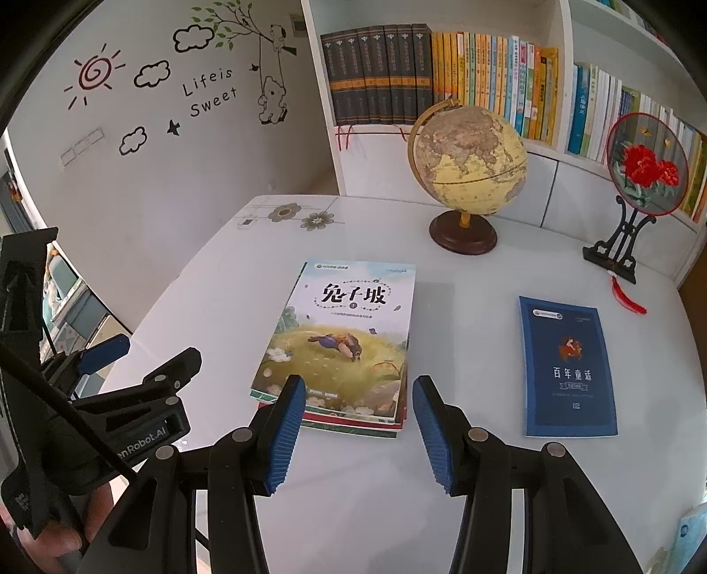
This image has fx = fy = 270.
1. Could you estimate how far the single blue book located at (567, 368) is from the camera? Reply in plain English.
Relative to the camera, the single blue book located at (567, 368) sits at a depth of 29.4 cm.
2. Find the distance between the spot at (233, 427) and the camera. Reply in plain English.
The z-distance from the camera to the spot at (233, 427) is 31.2 cm.
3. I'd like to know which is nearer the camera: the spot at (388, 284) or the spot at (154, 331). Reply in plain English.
Between the spot at (388, 284) and the spot at (154, 331), the one closer to the camera is the spot at (388, 284).
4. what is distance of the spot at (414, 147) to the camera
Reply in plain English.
The camera is separated from the spot at (414, 147) by 39.2 cm.
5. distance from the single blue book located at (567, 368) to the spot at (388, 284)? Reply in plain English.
The direct distance between the single blue book located at (567, 368) and the spot at (388, 284) works out to 28.9 cm.
